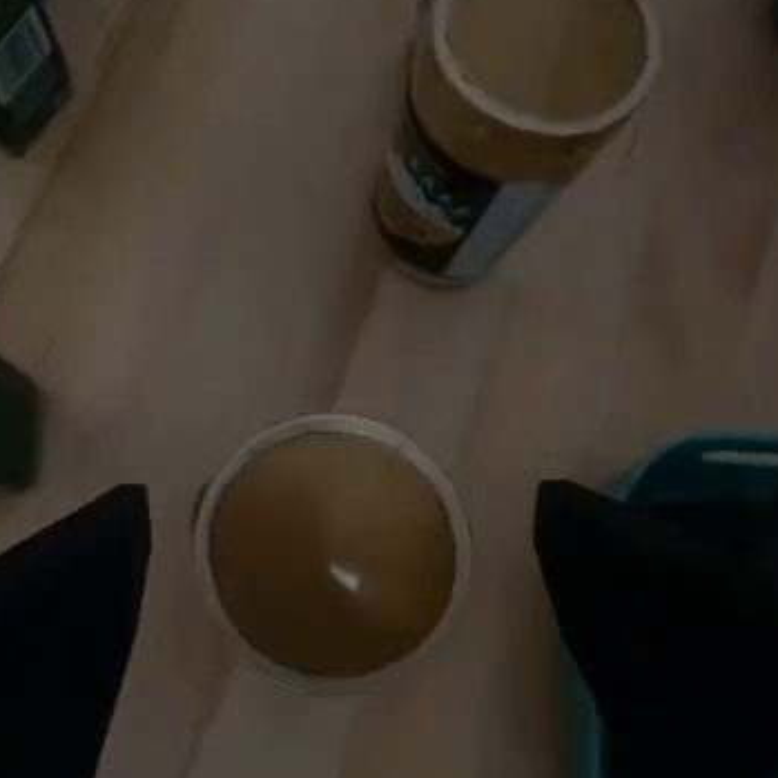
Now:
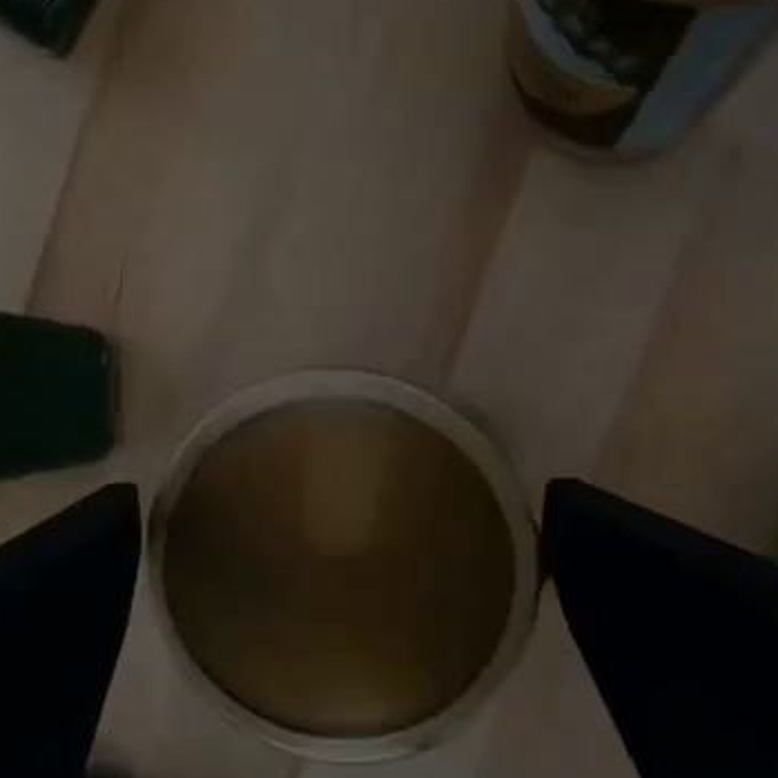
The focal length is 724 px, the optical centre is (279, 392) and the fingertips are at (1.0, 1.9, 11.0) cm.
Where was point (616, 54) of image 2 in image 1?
[455, 204]
